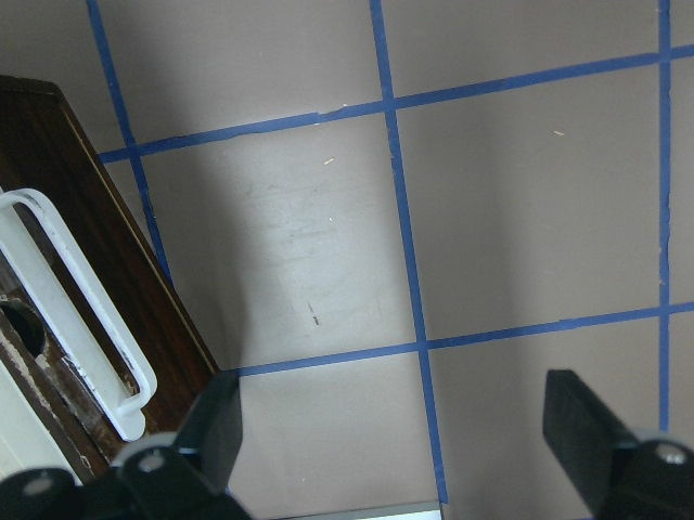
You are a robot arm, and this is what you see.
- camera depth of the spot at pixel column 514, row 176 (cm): 46.3
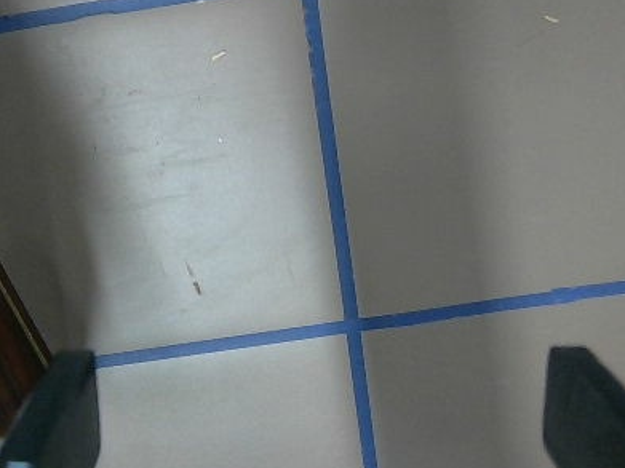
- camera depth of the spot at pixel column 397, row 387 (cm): 54.1
